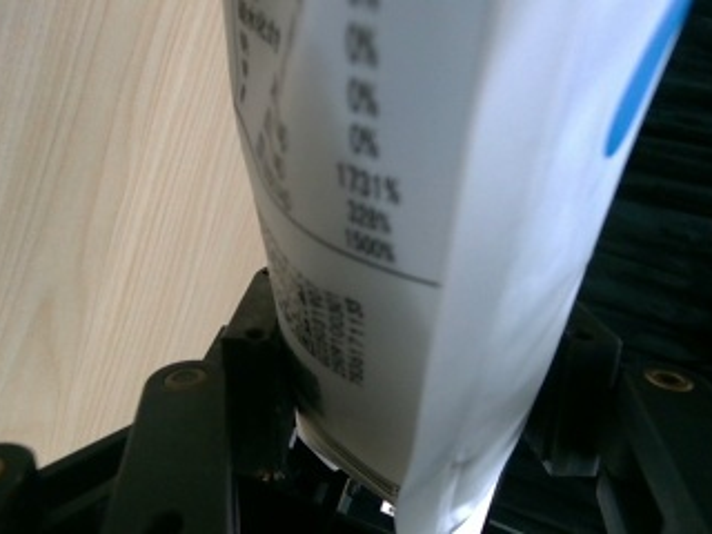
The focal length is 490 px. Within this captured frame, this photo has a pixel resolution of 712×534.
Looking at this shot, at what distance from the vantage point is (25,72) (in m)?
0.154

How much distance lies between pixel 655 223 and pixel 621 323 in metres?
0.392

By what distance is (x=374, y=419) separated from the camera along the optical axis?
0.070m

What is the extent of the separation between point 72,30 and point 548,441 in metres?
0.191

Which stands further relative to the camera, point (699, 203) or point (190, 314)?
point (699, 203)

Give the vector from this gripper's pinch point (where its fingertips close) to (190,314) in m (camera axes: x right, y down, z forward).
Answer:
(-0.120, 0.026, 0.213)

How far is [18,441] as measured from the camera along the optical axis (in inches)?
8.20

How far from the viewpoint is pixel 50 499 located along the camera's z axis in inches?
2.41

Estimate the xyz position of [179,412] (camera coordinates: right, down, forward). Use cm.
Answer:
(-2.3, 1.9, 6.2)

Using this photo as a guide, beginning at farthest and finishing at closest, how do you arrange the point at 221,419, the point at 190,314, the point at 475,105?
1. the point at 190,314
2. the point at 221,419
3. the point at 475,105

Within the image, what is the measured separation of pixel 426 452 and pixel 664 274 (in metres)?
2.061

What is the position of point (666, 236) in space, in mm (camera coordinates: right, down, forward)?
(1151, -111, 1788)

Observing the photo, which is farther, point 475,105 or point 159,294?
point 159,294

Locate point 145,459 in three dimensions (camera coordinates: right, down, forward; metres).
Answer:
(-0.024, 0.022, 0.055)

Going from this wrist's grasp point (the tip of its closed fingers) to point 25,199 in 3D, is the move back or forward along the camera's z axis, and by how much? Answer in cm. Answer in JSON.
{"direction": "forward", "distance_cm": 5.8}

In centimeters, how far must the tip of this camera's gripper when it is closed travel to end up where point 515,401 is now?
4.6

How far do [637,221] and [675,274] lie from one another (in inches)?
9.46

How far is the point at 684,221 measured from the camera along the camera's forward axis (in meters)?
1.781

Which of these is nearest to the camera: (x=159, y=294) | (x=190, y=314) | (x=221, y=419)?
(x=221, y=419)

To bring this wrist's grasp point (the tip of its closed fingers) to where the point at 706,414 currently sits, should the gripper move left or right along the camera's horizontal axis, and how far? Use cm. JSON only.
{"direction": "right", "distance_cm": 3.8}

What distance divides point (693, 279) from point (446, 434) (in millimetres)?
2111

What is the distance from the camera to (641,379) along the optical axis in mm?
70

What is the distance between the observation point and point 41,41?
15.6cm

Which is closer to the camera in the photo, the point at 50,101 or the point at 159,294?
the point at 50,101

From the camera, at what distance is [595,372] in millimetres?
76

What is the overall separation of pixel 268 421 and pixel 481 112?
58 mm

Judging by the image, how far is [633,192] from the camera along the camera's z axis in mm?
1798
